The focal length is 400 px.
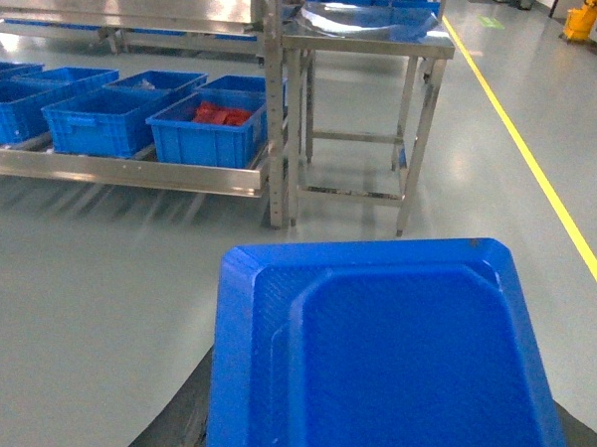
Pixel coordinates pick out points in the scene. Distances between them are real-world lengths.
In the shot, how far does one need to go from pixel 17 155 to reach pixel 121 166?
0.398 metres

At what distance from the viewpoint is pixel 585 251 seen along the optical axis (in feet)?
5.429

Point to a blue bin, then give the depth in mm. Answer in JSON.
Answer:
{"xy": [210, 139], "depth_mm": 1408}

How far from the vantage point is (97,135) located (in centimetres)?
148.7

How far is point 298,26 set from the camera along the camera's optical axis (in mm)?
1398

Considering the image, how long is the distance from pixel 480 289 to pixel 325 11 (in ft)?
5.827

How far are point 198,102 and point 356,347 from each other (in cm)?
185.6

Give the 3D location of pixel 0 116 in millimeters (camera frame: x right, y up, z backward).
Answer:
(-1089, 391, -1528)

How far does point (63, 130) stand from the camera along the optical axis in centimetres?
148.9

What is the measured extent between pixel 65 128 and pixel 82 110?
23.4cm

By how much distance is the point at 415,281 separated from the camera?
0.063m

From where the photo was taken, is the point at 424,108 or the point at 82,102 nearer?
the point at 424,108

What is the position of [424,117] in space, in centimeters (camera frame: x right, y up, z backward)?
(43.5, 36.6, -138.4)

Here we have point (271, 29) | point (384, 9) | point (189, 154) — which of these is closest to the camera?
point (271, 29)

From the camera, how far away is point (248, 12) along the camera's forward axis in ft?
3.682

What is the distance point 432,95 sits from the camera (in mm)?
1330

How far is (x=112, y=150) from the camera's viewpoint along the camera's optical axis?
1.504m

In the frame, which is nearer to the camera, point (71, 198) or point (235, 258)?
point (235, 258)
